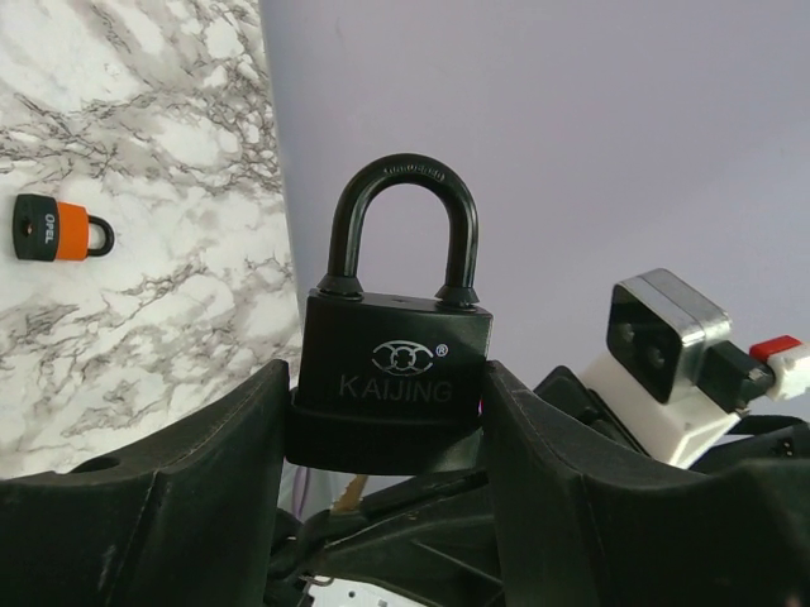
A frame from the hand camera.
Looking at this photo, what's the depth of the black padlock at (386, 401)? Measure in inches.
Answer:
approx. 5.3 inches
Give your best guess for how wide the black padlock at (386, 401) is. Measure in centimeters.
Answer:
approx. 5.0 centimeters
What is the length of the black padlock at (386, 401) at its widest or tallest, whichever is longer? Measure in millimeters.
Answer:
approx. 85 millimeters
